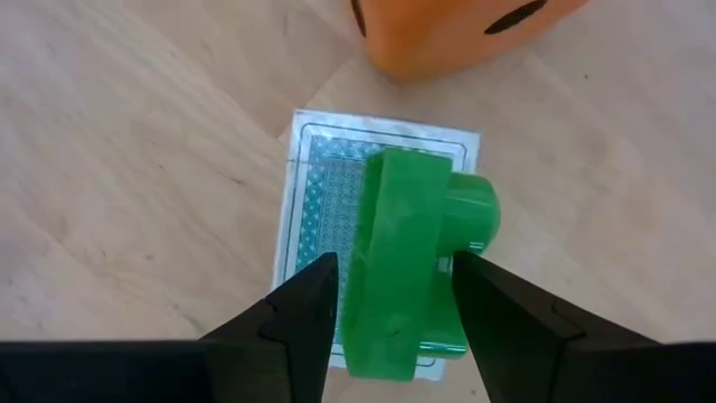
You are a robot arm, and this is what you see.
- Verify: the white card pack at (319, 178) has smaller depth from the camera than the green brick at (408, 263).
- No.
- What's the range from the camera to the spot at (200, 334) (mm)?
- 148 mm.
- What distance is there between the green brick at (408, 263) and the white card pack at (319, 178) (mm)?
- 46 mm.
